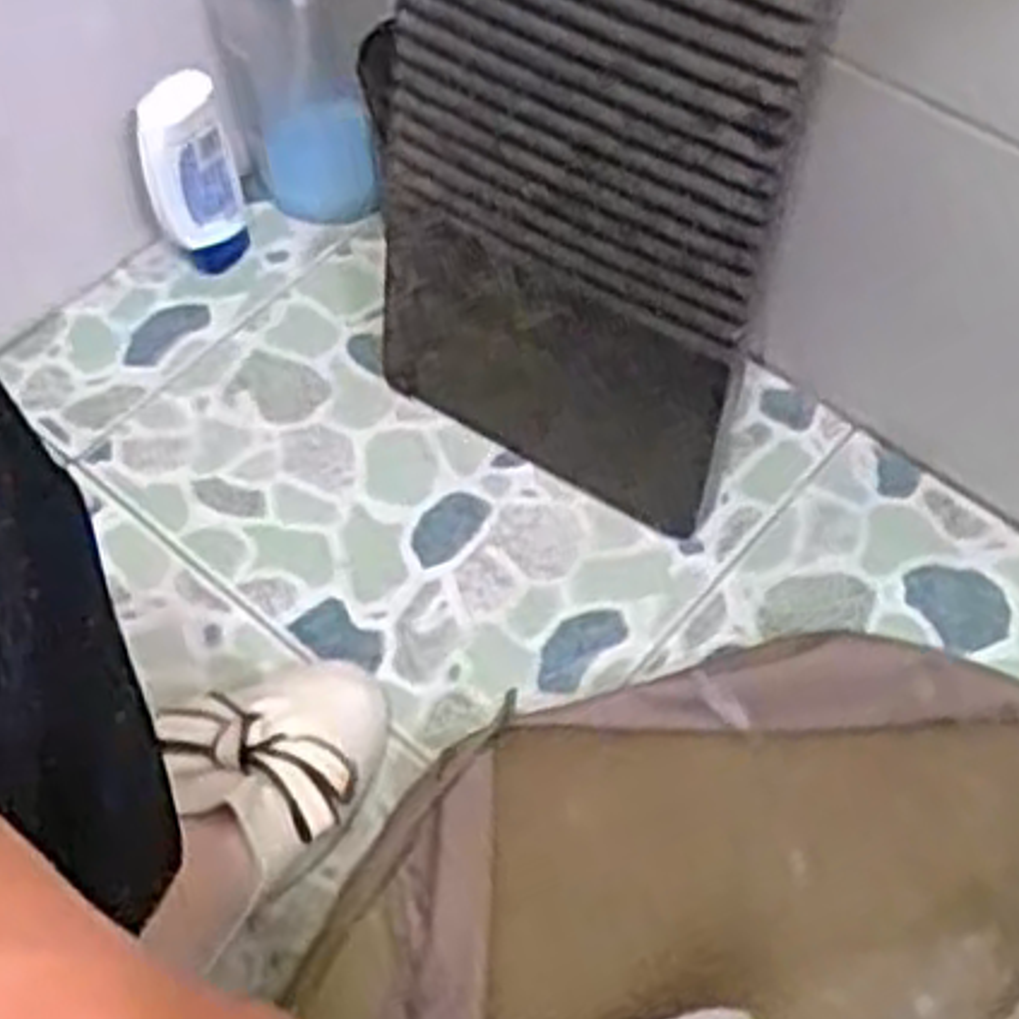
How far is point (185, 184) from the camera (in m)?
0.846
